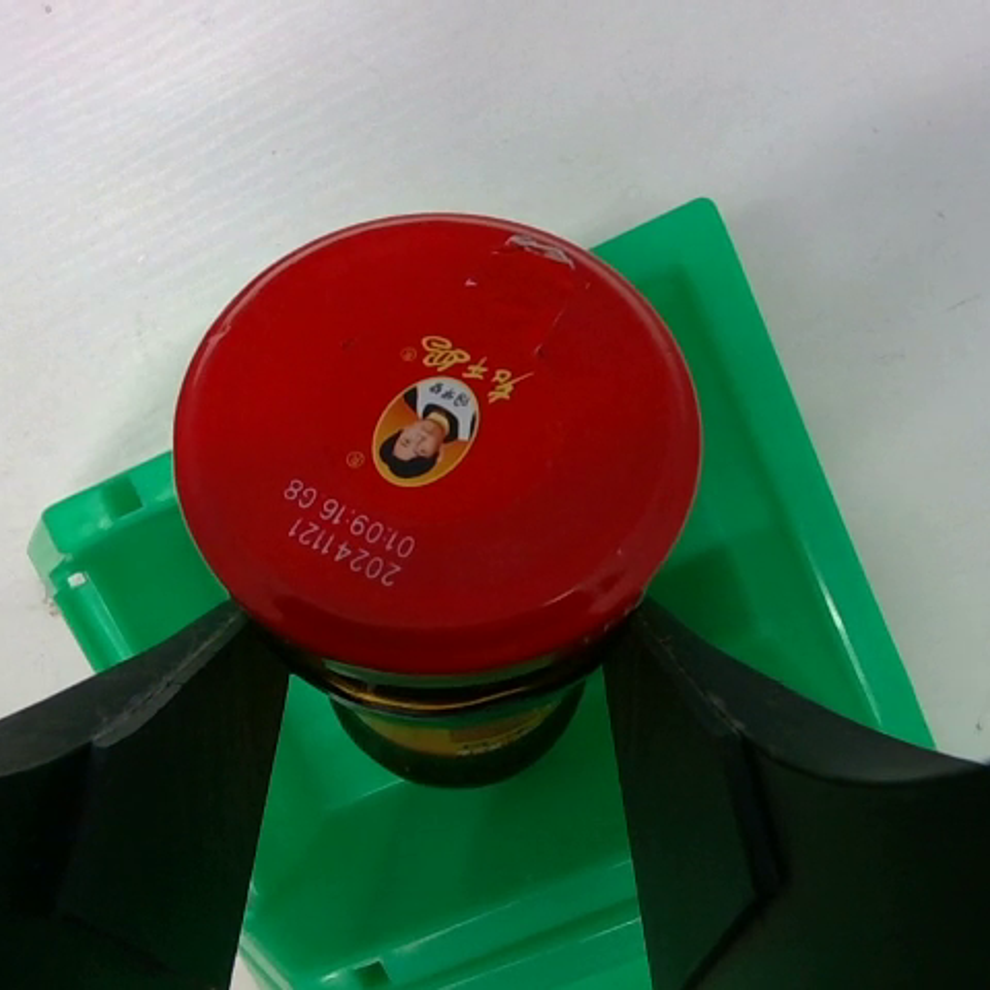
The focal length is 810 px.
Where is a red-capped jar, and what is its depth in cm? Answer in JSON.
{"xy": [438, 442], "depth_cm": 9.7}
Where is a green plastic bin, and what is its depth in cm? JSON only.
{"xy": [419, 867], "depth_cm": 18.2}
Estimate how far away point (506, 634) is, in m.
0.090
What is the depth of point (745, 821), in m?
0.069
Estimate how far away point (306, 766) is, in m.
0.229
